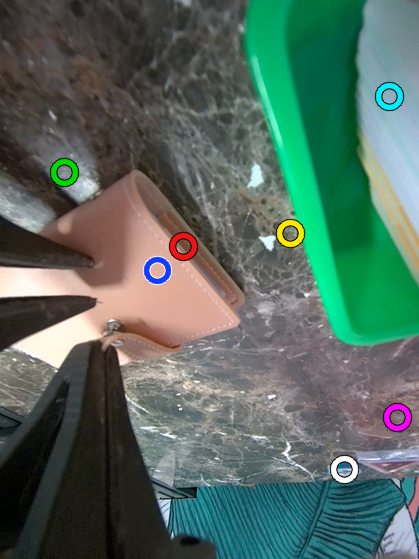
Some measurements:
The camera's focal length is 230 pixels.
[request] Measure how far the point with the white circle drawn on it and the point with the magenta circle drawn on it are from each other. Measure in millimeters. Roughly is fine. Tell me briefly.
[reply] Just about 159 mm.
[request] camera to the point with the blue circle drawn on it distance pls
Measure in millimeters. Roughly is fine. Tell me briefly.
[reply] Its depth is about 94 mm.
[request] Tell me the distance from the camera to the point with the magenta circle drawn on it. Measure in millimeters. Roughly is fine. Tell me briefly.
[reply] 213 mm.
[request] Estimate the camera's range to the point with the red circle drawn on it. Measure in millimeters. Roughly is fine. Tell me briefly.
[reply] I'd say 100 mm.
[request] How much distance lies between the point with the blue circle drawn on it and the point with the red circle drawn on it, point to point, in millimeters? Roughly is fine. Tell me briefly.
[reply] My estimate is 15 mm.
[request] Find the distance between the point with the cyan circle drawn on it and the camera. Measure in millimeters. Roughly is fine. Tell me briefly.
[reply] The depth is 55 mm.
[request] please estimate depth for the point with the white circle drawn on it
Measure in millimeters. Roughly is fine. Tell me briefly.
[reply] Roughly 309 mm.
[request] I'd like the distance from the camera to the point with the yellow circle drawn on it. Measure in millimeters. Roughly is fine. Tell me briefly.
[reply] Approximately 99 mm.
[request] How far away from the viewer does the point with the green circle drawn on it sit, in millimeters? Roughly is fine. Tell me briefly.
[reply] Around 87 mm.
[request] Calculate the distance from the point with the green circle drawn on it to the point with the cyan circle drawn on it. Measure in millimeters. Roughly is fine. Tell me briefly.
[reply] ~96 mm
